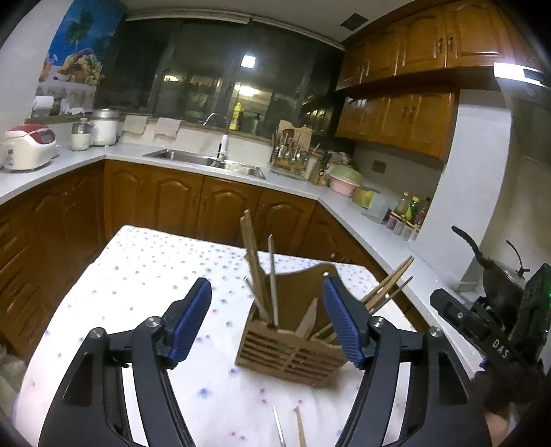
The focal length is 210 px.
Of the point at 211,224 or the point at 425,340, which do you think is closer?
the point at 425,340

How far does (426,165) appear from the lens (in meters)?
1.026

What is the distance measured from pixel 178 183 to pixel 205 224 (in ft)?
1.006

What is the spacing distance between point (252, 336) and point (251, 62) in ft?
6.626

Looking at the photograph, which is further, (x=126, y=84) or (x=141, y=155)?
(x=126, y=84)

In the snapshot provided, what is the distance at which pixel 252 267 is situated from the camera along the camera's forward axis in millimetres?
211

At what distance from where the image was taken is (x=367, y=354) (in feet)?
0.202

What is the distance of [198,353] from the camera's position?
26.8 cm

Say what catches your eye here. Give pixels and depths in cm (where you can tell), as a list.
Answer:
- steel sink (204, 159)
- slatted light-wood utensil holder (293, 350): 23.0 cm
- white-and-red rice cooker (29, 145)
- slim metal handle (271, 275)

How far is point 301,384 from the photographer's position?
0.256 metres

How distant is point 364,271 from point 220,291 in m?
0.483

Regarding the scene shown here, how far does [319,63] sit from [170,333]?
221.8 centimetres

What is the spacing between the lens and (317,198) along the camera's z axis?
1.294m

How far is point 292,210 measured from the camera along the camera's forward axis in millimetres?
1327

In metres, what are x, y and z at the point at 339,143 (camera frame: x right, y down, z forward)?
(0.713, -0.790, 1.855)

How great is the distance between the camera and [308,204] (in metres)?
1.319

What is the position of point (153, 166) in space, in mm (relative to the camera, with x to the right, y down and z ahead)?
(-656, -348, 1098)

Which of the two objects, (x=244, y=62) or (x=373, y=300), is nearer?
(x=373, y=300)
